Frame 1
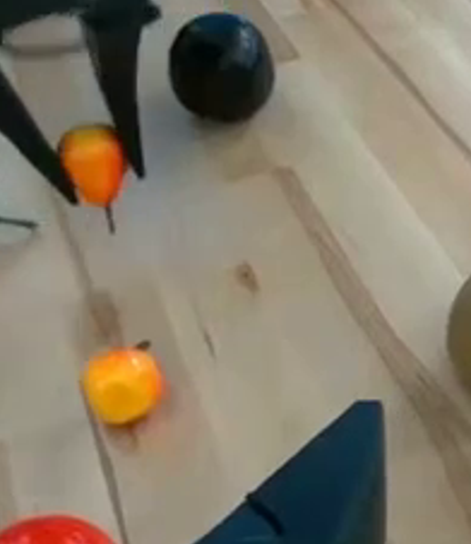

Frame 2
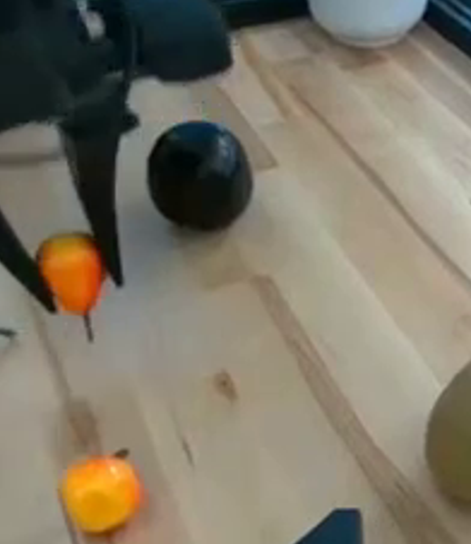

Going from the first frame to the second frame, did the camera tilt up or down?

Up.

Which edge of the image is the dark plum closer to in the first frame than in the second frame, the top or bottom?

Top.

